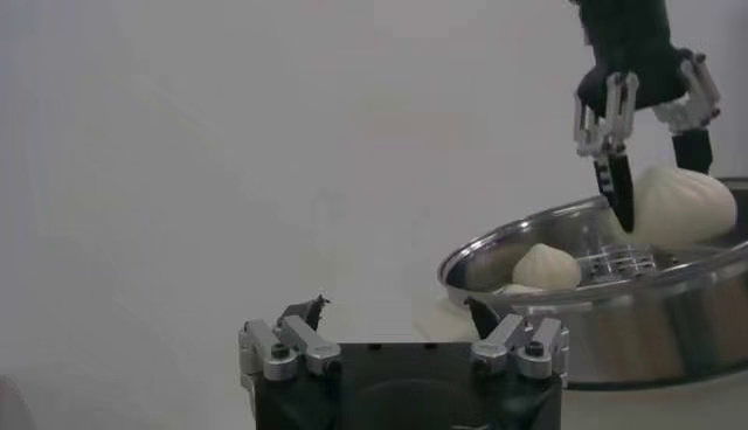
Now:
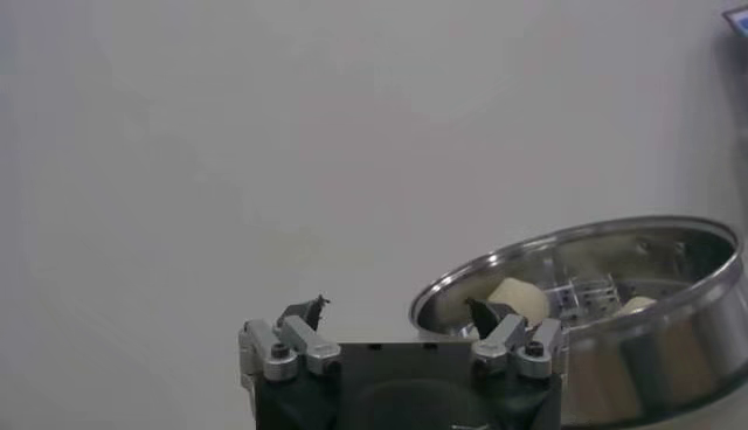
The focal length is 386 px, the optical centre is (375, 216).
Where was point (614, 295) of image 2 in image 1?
[650, 261]
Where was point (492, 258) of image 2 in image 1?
[523, 224]
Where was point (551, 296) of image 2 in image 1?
[583, 263]
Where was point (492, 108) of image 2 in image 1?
[525, 74]
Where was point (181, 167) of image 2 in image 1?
[211, 131]
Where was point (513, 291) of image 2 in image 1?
[543, 259]
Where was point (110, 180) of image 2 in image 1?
[142, 142]
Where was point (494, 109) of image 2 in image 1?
[528, 75]
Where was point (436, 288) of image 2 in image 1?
[465, 251]
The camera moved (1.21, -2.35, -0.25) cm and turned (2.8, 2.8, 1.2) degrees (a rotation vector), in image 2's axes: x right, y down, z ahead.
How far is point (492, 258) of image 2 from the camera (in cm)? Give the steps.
Same point in image 1: (523, 224)
Lens distortion: small
Corrected for the turn = (523, 224) rotated by (-2.8, -2.8, -1.2) degrees = (502, 240)
Shift in y = 240 − 258 = -18 px
Pixels from centre = 240 − 216 = 24 px
Depth = (focal length × move down − pixels from centre × move ahead) ÷ shift = (386 × (-2.35) − 24 × (-0.25)) ÷ (-18) = (-907.1 − (-6)) ÷ (-18) = -901.1 ÷ (-18) = 50.1 cm
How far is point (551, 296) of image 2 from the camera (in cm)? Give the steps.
Same point in image 1: (583, 263)
Lens distortion: small
Corrected for the turn = (583, 263) rotated by (-2.8, -2.8, -1.2) degrees = (562, 277)
Shift in y = 277 − 296 = -19 px
Pixels from centre = 277 − 216 = 61 px
Depth = (focal length × move down − pixels from centre × move ahead) ÷ shift = (386 × (-2.35) − 61 × (-0.25)) ÷ (-19) = (-907.1 − (-15.25)) ÷ (-19) = -891.85 ÷ (-19) = 46.9 cm
